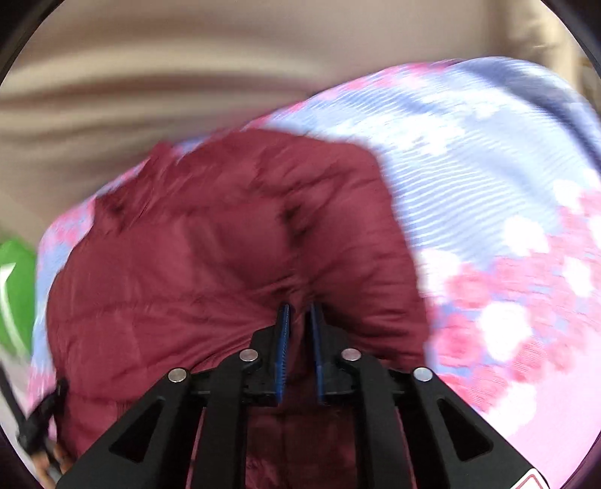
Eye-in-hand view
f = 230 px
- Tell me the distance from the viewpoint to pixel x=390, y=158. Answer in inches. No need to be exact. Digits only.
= 8
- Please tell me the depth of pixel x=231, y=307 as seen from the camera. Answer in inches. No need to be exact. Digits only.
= 5
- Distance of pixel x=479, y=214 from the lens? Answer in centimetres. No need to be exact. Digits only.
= 14
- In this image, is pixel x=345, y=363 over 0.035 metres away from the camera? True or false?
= true
